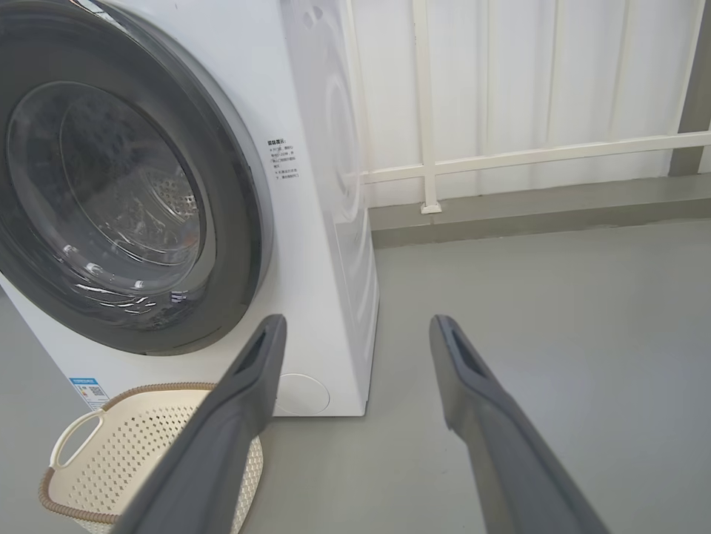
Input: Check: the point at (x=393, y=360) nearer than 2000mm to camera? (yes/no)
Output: Yes
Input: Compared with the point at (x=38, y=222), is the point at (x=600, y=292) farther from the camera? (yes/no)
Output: Yes
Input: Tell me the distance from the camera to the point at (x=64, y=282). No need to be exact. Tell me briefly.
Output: I'd estimate 527mm.
